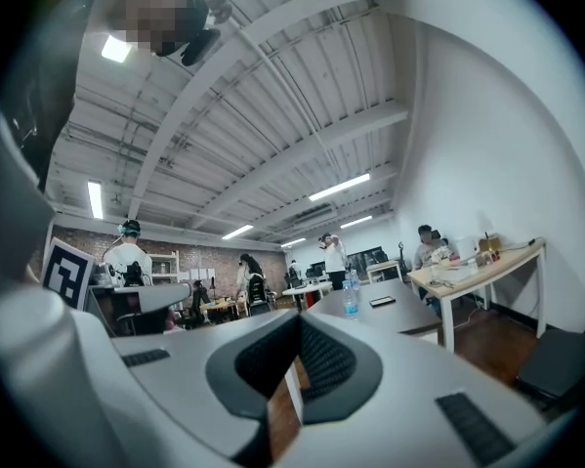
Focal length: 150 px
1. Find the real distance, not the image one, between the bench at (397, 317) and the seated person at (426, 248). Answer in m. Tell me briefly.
Looks like 1.91m.
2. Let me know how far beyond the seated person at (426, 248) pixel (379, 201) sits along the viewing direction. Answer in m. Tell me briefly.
2.82m.
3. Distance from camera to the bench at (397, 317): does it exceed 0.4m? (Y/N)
Y
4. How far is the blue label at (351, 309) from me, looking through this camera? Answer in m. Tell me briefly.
0.79m or so.
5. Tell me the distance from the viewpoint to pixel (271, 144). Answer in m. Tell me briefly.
Maybe 2.11m.
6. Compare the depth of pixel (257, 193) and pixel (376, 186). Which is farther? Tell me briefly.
Pixel (376, 186), it's more distant.
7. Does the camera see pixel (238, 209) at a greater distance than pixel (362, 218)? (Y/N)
N
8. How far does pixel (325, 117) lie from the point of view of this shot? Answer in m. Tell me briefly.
It's roughly 1.80m from the lens.
